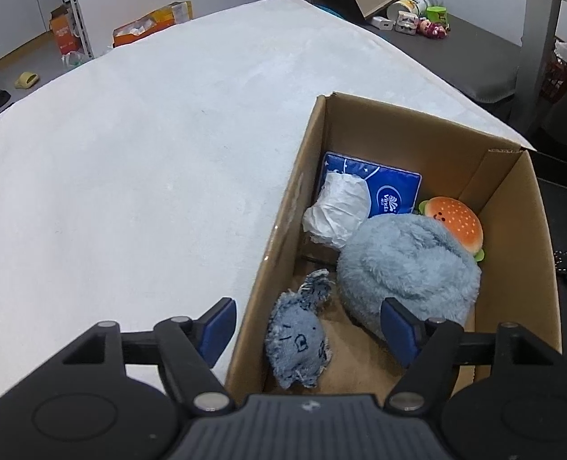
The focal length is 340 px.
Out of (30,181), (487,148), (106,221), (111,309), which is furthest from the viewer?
(30,181)

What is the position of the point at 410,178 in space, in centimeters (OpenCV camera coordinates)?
(8.7, -3.6, 21.7)

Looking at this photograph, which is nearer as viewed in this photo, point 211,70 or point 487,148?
point 487,148

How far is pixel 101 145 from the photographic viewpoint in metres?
0.33

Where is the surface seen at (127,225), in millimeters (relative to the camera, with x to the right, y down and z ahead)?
(-137, -3, 271)

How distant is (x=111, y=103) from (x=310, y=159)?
33.9cm

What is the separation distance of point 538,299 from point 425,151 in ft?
0.41

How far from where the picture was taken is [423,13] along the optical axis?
58.7 cm

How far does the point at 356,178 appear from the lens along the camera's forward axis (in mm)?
194

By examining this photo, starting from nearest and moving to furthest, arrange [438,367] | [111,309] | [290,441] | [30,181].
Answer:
1. [290,441]
2. [438,367]
3. [111,309]
4. [30,181]

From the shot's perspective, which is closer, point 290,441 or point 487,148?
point 290,441

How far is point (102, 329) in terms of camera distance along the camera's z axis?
0.09 meters

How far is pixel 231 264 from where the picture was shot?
0.812ft

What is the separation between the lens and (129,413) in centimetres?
5.4

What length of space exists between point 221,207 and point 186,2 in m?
1.33

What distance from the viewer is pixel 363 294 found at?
17.4 cm

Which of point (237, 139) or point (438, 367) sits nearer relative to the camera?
point (438, 367)

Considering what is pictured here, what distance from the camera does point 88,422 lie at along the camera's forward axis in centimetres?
4.9

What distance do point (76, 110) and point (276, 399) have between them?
0.47 meters

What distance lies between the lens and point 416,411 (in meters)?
0.06

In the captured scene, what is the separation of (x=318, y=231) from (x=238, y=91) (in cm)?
25.9

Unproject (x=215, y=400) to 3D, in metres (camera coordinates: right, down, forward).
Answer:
(-0.015, 0.035, 0.062)

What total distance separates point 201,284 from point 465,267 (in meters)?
0.18
